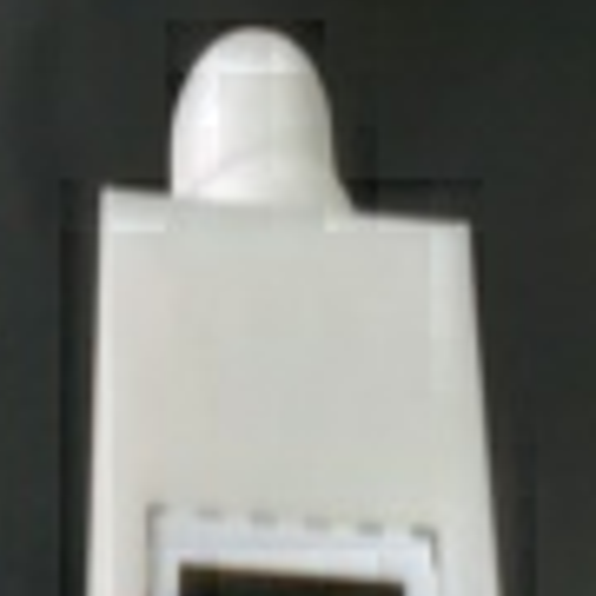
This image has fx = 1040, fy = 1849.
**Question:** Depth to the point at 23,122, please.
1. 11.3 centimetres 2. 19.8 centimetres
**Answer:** 2

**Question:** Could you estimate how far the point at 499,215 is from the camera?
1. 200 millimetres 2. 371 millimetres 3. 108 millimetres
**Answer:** 1

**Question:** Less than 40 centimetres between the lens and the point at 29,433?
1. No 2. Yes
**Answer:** 2

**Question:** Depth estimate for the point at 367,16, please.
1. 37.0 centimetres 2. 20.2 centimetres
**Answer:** 2

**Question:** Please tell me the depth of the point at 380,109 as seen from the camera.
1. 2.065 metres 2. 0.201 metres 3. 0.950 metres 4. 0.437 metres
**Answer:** 2

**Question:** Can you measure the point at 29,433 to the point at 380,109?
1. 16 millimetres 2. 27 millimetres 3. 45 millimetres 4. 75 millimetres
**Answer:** 4

